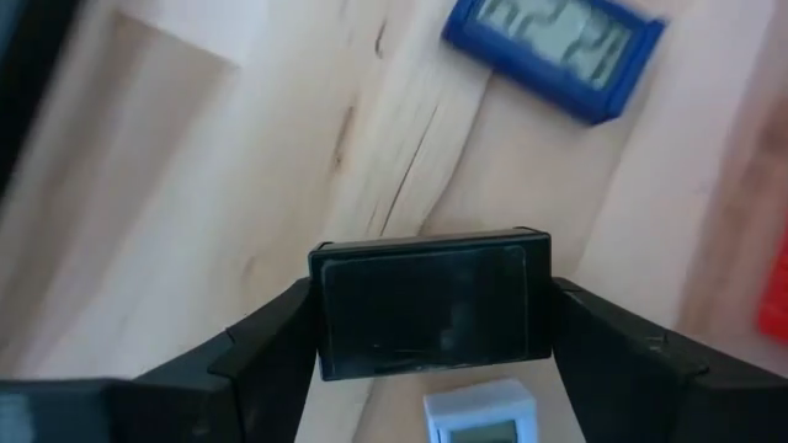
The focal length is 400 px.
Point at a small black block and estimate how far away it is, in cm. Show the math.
Pixel: (430, 302)
Edges: (320, 313), (549, 294)
Size in pixels = √((549 - 320)² + (313 - 294)²) = 230 px
Real size ≈ 5.7 cm
Depth = focal length · real size / size in pixels = 400 · 5.7 / 230 = 9.9 cm
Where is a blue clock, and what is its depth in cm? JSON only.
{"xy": [550, 49], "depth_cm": 12.2}
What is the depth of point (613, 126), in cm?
13.6
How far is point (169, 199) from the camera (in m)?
0.13
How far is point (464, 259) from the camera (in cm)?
9.5
